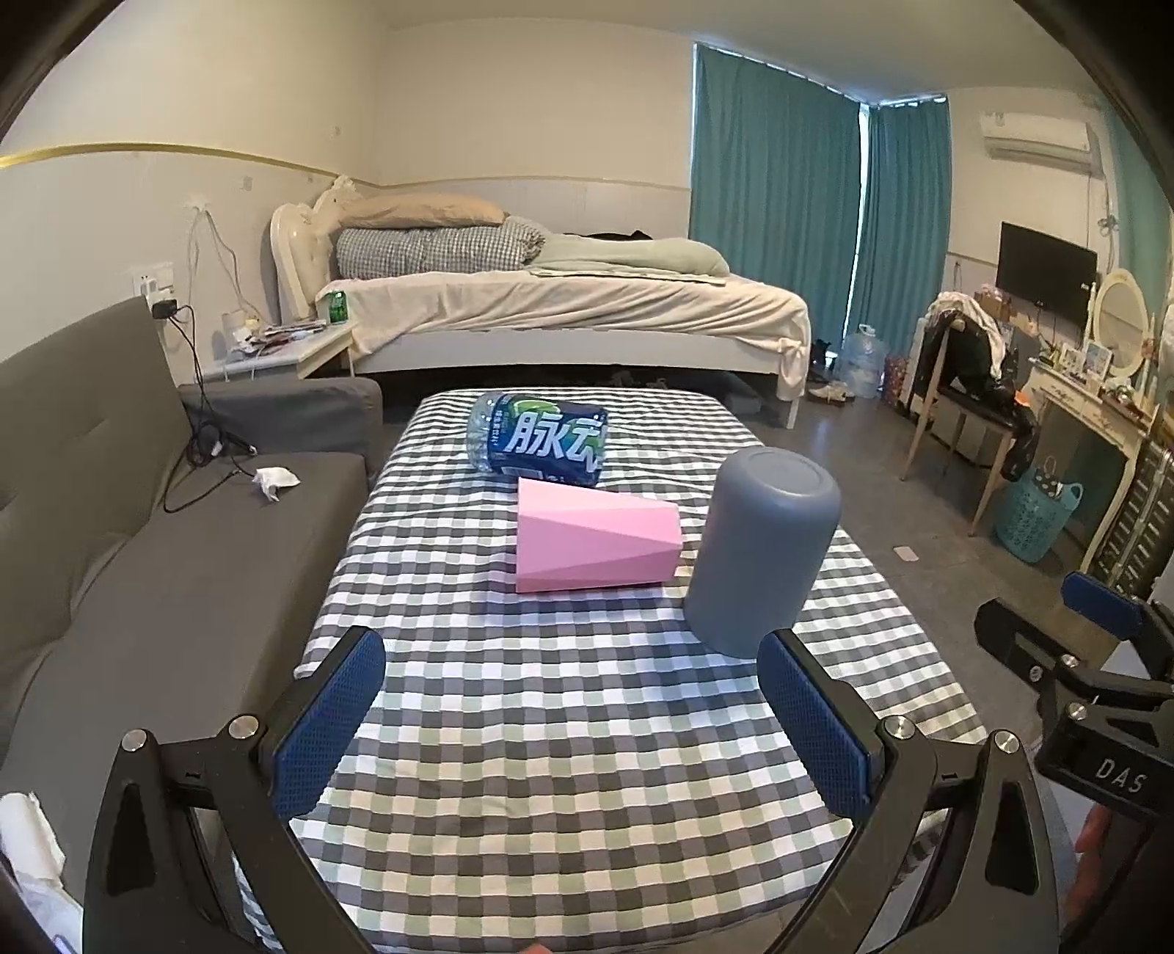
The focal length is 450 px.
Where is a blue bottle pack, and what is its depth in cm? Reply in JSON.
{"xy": [519, 435], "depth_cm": 35.5}
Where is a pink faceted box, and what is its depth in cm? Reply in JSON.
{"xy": [580, 538], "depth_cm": 24.7}
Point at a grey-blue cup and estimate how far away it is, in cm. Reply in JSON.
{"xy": [772, 521], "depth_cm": 19.1}
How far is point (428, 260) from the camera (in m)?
1.529
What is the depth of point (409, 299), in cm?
146.1
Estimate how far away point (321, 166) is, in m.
1.446
